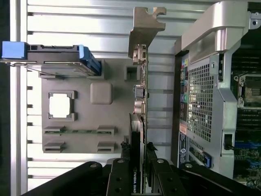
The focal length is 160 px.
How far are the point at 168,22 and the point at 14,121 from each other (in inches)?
15.99

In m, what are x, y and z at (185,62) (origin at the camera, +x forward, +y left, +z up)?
(0.321, -0.110, 0.074)

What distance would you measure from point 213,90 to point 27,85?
0.367 metres

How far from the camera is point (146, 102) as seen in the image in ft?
0.486

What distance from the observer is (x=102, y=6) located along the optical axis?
34.8 cm

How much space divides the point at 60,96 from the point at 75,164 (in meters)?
0.157

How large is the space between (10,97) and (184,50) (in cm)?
37.8

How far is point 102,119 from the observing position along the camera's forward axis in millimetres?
352

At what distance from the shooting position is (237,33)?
19.2 cm

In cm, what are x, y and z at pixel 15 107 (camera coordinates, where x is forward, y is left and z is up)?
(35.1, 25.4, -1.6)

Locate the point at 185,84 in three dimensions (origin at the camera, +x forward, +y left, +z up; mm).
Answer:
(319, -109, 30)

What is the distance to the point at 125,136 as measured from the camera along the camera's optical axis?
1.141 ft

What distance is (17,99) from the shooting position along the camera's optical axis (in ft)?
1.151

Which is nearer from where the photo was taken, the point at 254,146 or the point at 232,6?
the point at 232,6

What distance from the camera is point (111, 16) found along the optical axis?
13.77 inches

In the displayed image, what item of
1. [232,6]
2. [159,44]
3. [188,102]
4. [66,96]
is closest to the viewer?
[232,6]

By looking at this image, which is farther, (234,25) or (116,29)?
(116,29)

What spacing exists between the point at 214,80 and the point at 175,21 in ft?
0.667

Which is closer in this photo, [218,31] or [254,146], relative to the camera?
[218,31]

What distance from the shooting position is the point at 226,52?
8.03 inches

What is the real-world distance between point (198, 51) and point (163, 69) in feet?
0.325

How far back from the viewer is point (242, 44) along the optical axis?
1.065 feet

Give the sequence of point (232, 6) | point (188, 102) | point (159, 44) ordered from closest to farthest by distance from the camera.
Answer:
point (232, 6), point (188, 102), point (159, 44)
